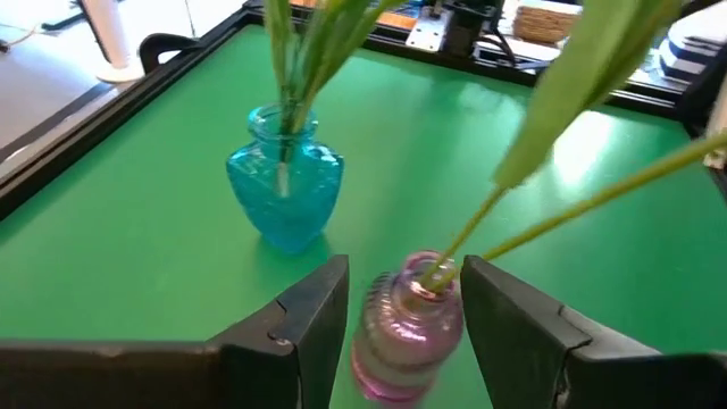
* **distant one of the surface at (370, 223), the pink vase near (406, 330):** The surface at (370, 223).
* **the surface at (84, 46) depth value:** 211.5 centimeters.
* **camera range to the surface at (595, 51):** 10.3 centimeters.
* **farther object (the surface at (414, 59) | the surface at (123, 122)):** The surface at (414, 59).
